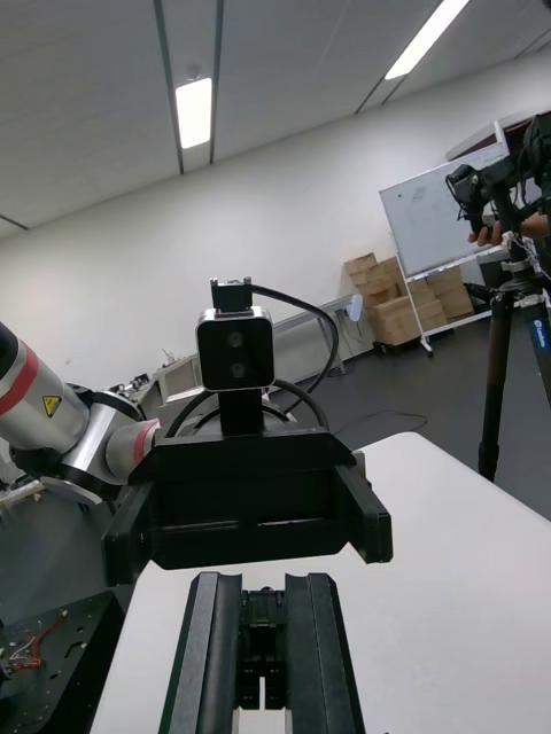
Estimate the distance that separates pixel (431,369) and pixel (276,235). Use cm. roughly 215.2 cm
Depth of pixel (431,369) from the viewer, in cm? roughly 422.7 cm
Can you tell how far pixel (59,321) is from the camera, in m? roughly 4.657 m
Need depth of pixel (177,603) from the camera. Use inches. roughly 32.4 in
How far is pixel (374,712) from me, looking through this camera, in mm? roughly 495 mm
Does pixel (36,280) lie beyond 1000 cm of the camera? nope
